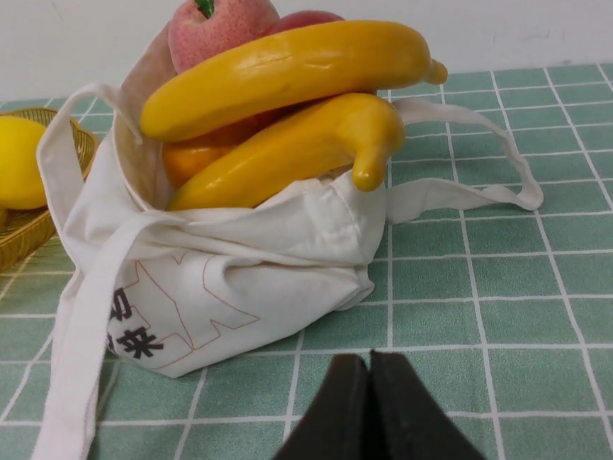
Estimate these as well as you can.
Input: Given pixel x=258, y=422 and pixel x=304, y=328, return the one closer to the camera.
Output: pixel x=258, y=422
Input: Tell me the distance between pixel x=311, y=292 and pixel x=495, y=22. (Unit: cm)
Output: Around 39 cm, point to point.
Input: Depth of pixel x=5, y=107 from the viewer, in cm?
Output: 65 cm.
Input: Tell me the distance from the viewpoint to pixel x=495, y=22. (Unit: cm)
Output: About 60 cm.
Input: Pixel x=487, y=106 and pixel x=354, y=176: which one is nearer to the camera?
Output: Pixel x=354, y=176 is nearer.
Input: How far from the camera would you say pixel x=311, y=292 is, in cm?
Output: I'd say 33 cm.
